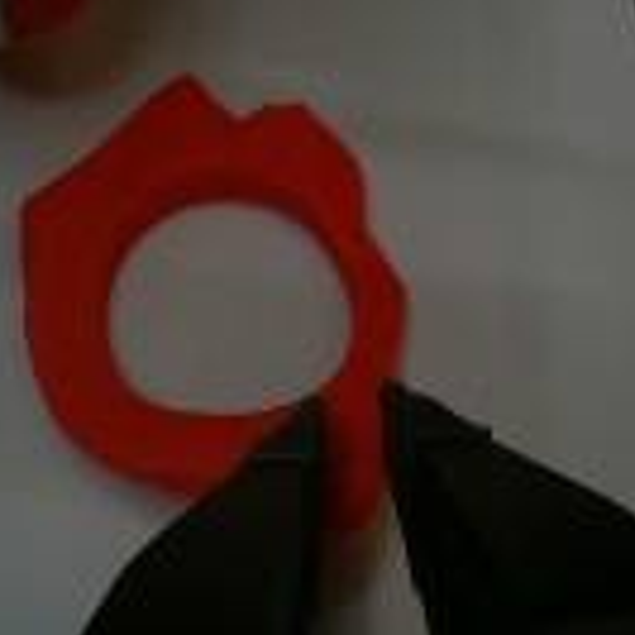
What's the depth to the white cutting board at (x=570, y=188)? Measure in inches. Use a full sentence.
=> The camera is separated from the white cutting board at (x=570, y=188) by 8.2 in.
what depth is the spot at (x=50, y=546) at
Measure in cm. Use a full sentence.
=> The estimated depth of the spot at (x=50, y=546) from the camera is 15.3 cm.
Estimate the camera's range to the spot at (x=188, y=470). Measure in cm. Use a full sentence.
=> The spot at (x=188, y=470) sits 15.1 cm from the camera.
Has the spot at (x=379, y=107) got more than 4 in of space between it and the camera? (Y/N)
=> Y
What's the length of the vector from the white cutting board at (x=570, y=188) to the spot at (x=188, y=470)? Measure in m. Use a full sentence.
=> The real-world distance between the white cutting board at (x=570, y=188) and the spot at (x=188, y=470) is approximately 0.123 m.
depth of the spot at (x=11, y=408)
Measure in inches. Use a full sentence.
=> From the lens, the spot at (x=11, y=408) is about 6.4 in away.
